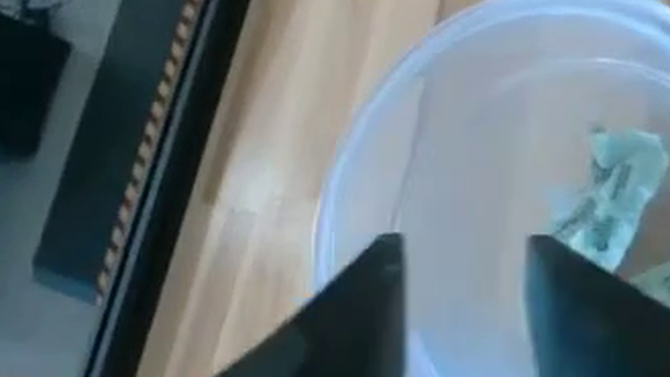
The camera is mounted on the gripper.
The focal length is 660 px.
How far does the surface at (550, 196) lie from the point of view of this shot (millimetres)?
202 millimetres.
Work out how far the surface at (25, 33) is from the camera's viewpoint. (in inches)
99.0 inches.
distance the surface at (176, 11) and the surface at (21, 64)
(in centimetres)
75.3 centimetres.
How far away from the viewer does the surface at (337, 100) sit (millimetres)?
302 millimetres.
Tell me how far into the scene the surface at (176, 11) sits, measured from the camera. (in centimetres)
211.7 centimetres.
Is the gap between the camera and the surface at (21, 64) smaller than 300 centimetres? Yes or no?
Yes.
